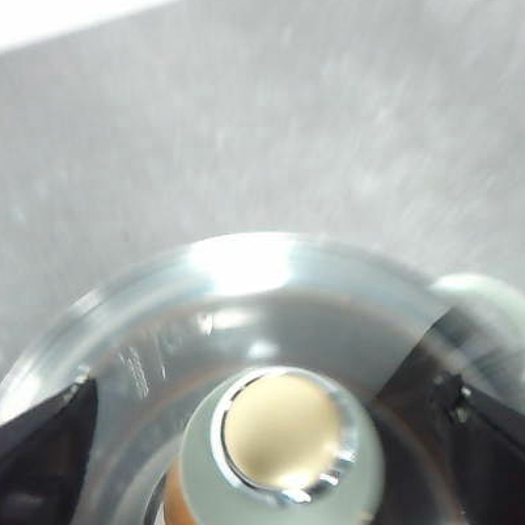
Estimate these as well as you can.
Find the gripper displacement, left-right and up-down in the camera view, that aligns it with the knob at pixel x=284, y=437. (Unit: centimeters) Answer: 1 to the right, 4 down
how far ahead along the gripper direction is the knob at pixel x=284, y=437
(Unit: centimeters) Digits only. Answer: 4
